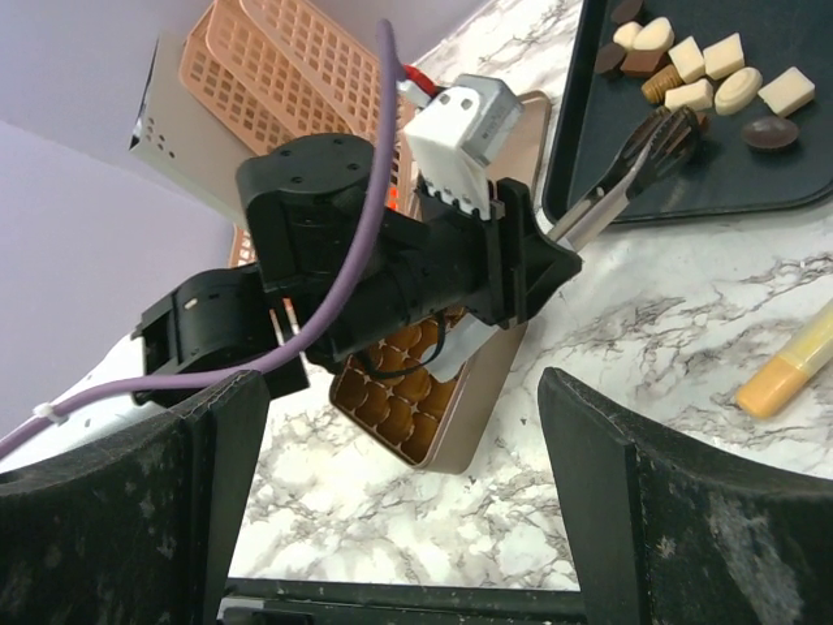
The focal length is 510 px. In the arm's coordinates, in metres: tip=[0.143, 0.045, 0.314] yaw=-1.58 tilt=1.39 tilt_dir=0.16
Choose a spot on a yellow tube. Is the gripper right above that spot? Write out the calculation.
Yellow tube: pixel (808, 350)
Going straight down, the gripper lands at: (721, 481)
Offset right in the image ≈ 0.073 m
Offset up in the image ≈ 0.070 m
Image right, in the arm's axes = (cos(yaw), sin(yaw)) = (cos(-1.58), sin(-1.58)) = (-0.009, -1.000)
Image up, in the arm's axes = (-sin(yaw), cos(yaw)) = (1.000, -0.009)
Move = offset right · image right + offset up · image up = 0.073 · (-0.009, -1.000) + 0.070 · (1.000, -0.009) = (0.069, -0.074) m
Goal = tip + move = (0.143, 0.045) + (0.069, -0.074) = (0.212, -0.029) m
Length of the move = √(0.069² + (-0.074)²) = 0.101 m
Lined up (within 0.02 m)? 0.101 ≥ 0.02, so no
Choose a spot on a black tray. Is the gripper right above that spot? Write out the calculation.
Black tray: pixel (730, 179)
Going straight down, the gripper lands at: (721, 481)
Offset right in the image ≈ 0.064 m
Offset up in the image ≈ 0.222 m
Image right, in the arm's axes = (cos(yaw), sin(yaw)) = (cos(-1.58), sin(-1.58)) = (-0.009, -1.000)
Image up, in the arm's axes = (-sin(yaw), cos(yaw)) = (1.000, -0.009)
Move = offset right · image right + offset up · image up = 0.064 · (-0.009, -1.000) + 0.222 · (1.000, -0.009) = (0.221, -0.066) m
Goal = tip + move = (0.143, 0.045) + (0.221, -0.066) = (0.364, -0.021) m
Length of the move = √(0.221² + (-0.066)²) = 0.231 m
Lined up (within 0.02 m)? 0.231 ≥ 0.02, so no
